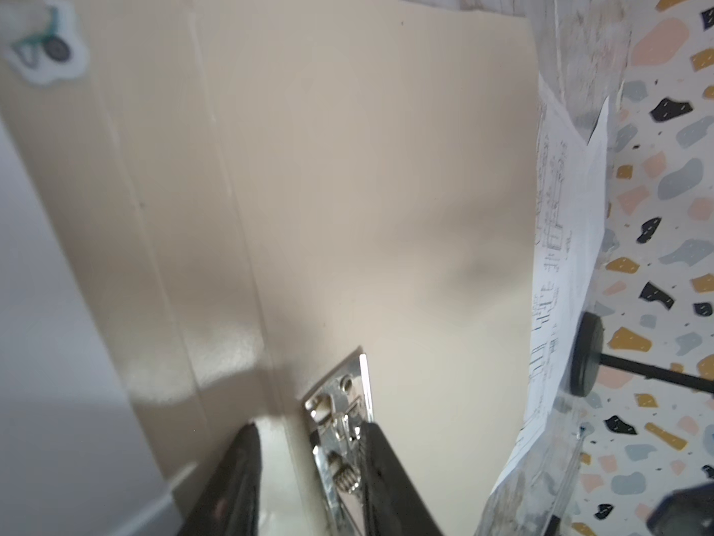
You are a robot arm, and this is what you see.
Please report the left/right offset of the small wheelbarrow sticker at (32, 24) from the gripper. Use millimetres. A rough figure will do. 45 mm to the left.
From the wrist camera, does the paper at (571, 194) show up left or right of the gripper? Right.
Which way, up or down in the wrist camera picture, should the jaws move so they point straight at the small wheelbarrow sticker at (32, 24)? Up.
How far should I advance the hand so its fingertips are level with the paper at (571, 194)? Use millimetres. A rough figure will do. 261 mm.
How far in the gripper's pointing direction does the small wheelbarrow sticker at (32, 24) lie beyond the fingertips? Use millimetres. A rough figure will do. 5 mm.
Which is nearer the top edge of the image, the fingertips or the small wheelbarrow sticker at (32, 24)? The small wheelbarrow sticker at (32, 24).
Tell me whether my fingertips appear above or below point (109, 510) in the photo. Above.
